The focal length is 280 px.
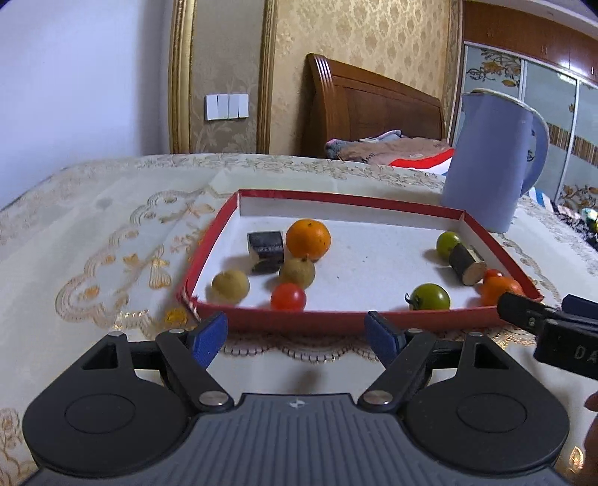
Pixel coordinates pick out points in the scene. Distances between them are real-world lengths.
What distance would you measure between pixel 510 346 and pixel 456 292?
80mm

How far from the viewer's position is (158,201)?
1.224ft

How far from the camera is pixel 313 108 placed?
3.712 ft

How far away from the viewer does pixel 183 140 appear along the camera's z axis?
809 mm

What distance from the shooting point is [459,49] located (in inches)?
89.16

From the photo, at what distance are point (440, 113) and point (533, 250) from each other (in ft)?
7.820

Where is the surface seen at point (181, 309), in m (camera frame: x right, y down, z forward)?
(-0.091, 0.048, 0.205)

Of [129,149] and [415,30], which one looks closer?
[129,149]

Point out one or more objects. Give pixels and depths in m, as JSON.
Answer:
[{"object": "dark cylinder", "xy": [266, 247], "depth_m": 0.237}, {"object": "red-edged white tray", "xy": [348, 322], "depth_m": 0.181}, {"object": "red tomato", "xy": [288, 296], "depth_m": 0.198}, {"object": "tall blue kettle", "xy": [490, 165], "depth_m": 0.355}, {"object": "wooden cylinder", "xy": [467, 264], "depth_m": 0.244}, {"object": "wooden headboard", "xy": [374, 108], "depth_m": 1.374}]

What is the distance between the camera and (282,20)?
0.867m

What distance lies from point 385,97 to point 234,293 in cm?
164.5

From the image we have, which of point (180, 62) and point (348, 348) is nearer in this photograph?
point (348, 348)

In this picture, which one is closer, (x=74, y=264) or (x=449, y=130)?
(x=74, y=264)

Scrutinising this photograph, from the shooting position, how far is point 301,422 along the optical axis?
0.052m

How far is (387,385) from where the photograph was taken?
0.065m

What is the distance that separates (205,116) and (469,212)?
0.829 m

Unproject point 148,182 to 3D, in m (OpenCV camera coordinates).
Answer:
(-0.260, -0.116, 0.436)

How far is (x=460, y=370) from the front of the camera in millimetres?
66
